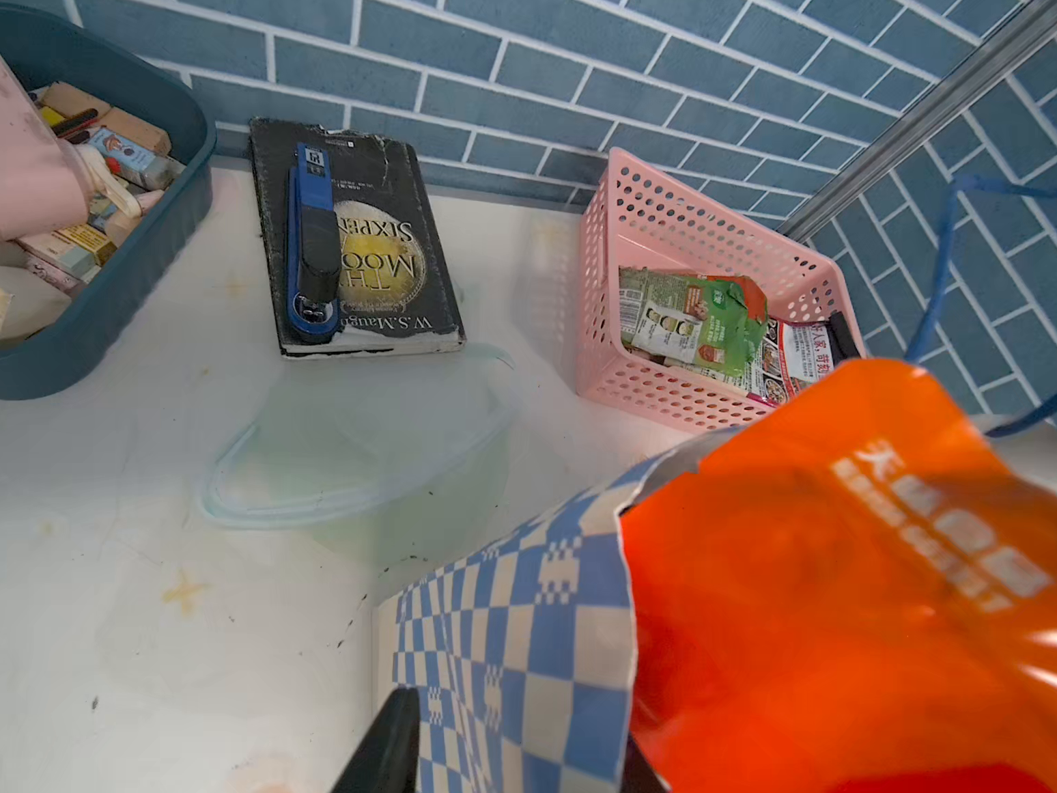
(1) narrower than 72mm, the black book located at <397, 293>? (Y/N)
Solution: N.
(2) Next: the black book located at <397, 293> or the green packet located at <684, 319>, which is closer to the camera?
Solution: The black book, I think.
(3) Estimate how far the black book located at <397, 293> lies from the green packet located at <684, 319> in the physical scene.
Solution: roughly 29.2cm
